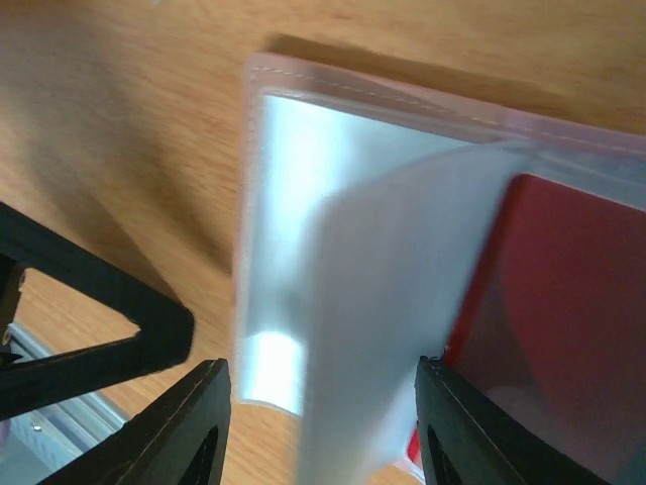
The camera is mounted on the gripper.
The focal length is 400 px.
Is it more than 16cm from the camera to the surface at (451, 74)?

No

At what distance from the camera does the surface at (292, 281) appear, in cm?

Approximately 11.9cm

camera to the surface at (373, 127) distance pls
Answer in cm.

Approximately 8.9cm

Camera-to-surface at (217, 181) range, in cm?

Approximately 12.0cm

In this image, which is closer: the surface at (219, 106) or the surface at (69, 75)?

The surface at (219, 106)

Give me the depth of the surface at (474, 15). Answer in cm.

Approximately 7.3cm

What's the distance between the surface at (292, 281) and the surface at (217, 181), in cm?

Approximately 3.8cm

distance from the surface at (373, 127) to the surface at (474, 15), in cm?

Approximately 2.9cm

